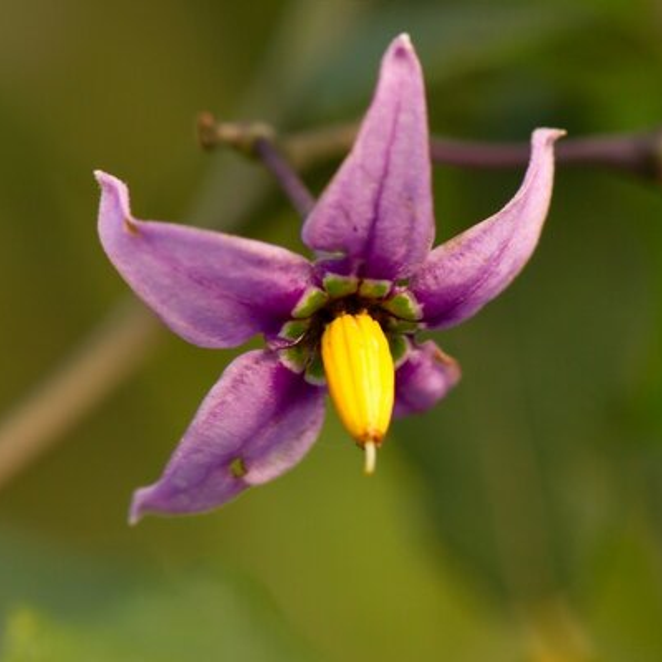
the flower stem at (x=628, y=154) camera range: 11 cm
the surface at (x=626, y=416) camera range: 14 cm
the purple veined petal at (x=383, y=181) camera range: 9 cm
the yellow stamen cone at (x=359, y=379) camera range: 9 cm
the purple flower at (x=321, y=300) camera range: 10 cm
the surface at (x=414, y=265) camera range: 10 cm
